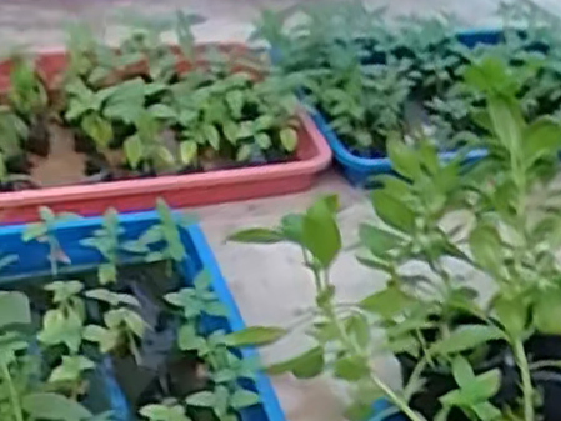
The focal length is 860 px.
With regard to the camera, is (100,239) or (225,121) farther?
(225,121)

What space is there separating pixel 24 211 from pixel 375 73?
38.7 cm

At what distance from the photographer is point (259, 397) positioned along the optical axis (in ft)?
1.815

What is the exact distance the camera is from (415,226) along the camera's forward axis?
583mm

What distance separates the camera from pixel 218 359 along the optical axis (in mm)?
618

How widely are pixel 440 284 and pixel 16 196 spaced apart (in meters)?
0.409

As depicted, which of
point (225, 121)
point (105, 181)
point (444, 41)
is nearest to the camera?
point (105, 181)

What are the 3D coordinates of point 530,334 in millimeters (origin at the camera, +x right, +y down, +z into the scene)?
(155, 77, 527)

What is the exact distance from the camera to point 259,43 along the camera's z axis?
96.7cm

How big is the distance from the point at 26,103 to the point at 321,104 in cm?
30.6

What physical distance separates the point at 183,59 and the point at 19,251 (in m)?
0.366

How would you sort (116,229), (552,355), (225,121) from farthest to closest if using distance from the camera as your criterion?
(225,121) → (116,229) → (552,355)

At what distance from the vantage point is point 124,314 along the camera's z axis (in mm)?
635

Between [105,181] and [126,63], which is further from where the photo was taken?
[126,63]

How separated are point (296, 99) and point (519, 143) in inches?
13.96

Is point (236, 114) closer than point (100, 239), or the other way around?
point (100, 239)

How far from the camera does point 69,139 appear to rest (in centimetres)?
94.3

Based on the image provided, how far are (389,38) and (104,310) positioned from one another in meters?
0.568

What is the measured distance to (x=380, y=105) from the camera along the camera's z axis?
35.18 inches

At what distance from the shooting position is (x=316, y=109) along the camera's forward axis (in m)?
0.937

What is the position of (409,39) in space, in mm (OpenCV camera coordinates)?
(155, -206, 1031)

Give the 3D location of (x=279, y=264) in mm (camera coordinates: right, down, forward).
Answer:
(-1, 49, 791)

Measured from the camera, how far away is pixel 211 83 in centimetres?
90.9
